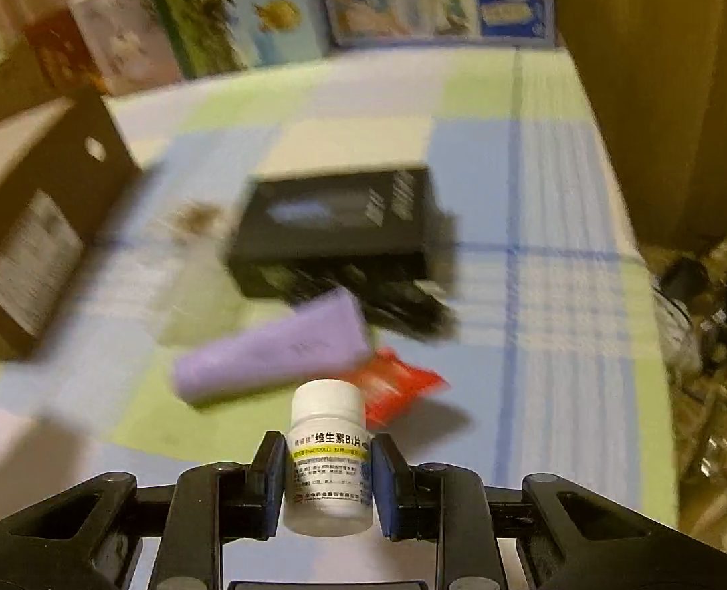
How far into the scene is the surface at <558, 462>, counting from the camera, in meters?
About 0.219m from the camera.
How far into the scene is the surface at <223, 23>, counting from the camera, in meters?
About 0.546m from the camera.
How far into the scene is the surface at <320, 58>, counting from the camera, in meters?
About 0.575m from the camera.
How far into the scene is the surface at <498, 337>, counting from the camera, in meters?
About 0.275m from the camera.
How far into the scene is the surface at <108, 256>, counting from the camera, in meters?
About 0.392m from the camera.
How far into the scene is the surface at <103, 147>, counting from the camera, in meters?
About 0.411m from the camera.
